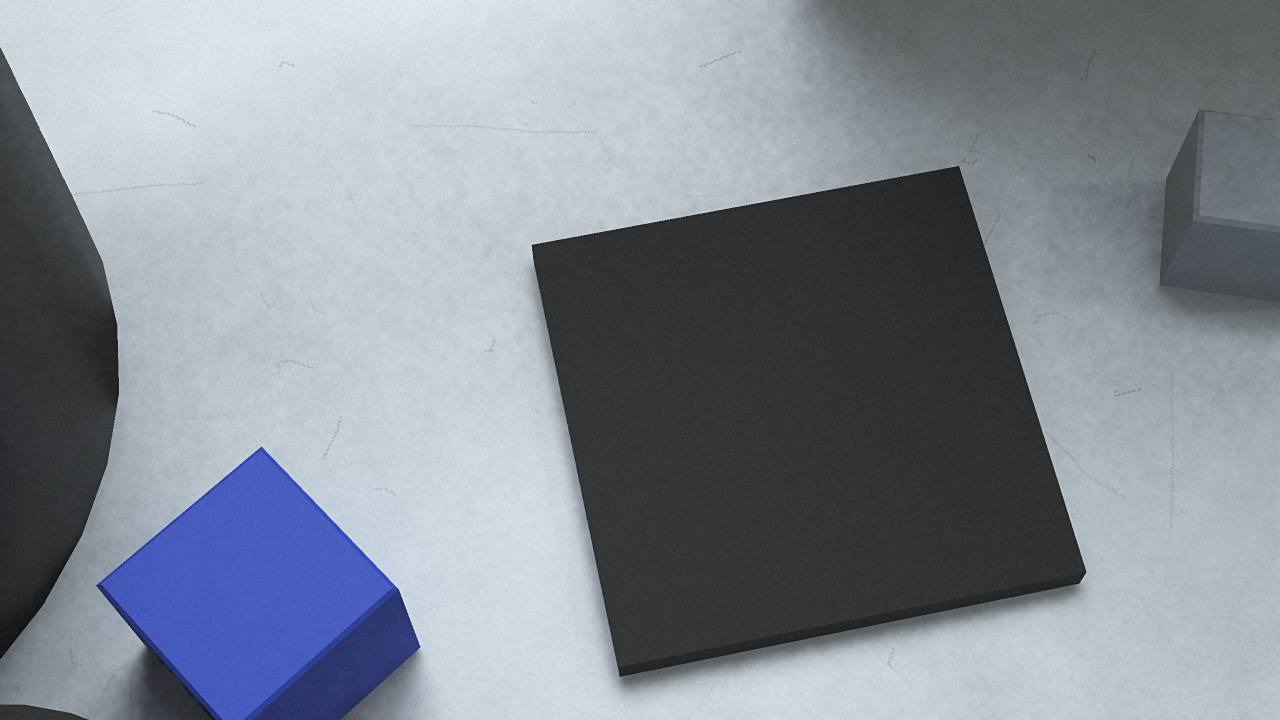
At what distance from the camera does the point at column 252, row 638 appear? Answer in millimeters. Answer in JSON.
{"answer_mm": 376}
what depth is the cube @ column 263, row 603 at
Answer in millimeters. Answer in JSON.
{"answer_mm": 379}
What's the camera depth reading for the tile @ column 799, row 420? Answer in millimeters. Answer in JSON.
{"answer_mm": 430}
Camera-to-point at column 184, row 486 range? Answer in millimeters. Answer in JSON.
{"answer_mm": 433}
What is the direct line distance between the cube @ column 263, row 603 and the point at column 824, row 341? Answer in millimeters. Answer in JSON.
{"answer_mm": 137}
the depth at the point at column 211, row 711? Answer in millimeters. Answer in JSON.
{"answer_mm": 371}
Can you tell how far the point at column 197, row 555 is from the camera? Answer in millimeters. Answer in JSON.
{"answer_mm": 383}
